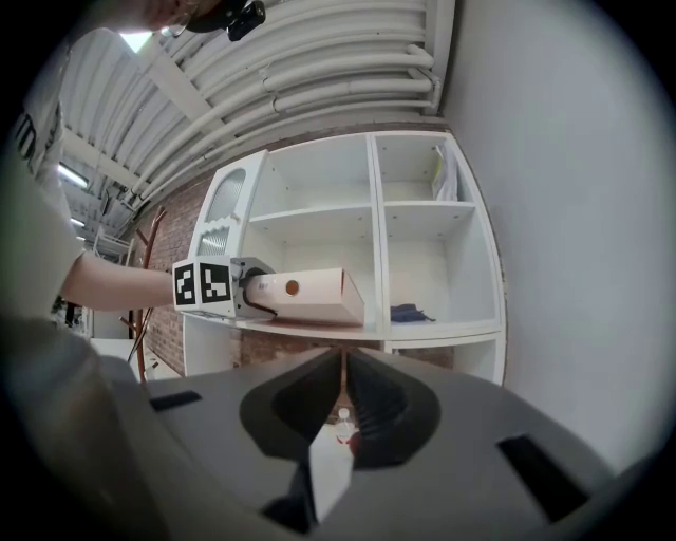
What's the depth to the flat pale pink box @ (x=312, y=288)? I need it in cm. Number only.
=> 26.6
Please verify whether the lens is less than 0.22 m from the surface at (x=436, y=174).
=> no
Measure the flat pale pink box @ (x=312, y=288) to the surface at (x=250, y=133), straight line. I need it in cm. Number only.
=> 142.6
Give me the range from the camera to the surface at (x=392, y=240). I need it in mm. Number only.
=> 578
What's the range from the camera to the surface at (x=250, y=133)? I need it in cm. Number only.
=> 91.8
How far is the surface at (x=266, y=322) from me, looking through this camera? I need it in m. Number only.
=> 0.383
